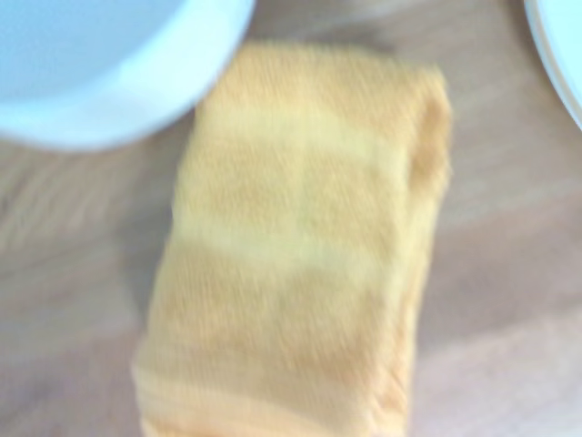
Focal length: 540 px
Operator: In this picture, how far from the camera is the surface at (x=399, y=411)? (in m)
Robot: 0.235 metres
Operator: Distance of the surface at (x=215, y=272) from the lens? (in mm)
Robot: 219 millimetres
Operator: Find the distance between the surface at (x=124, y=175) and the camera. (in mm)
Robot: 259 millimetres
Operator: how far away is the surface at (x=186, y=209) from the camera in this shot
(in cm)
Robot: 22.7 centimetres
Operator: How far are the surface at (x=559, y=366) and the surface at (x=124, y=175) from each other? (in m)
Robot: 0.221 metres
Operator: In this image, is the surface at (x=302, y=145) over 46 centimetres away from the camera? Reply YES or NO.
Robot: NO
